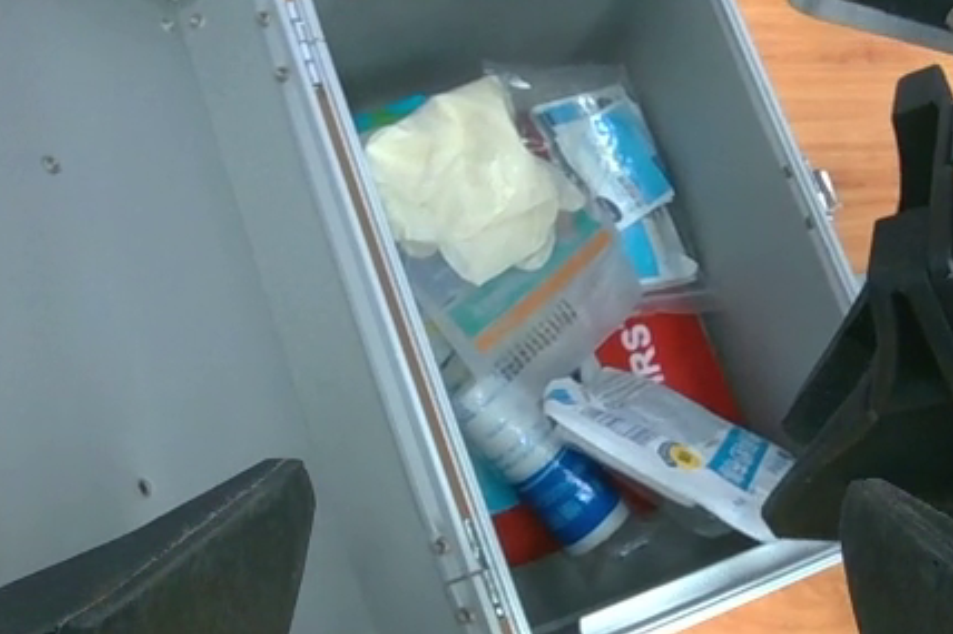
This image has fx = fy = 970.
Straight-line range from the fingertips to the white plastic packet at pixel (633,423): eight inches.
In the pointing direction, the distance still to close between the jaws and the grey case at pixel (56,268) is three inches.
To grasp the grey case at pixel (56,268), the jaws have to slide left.
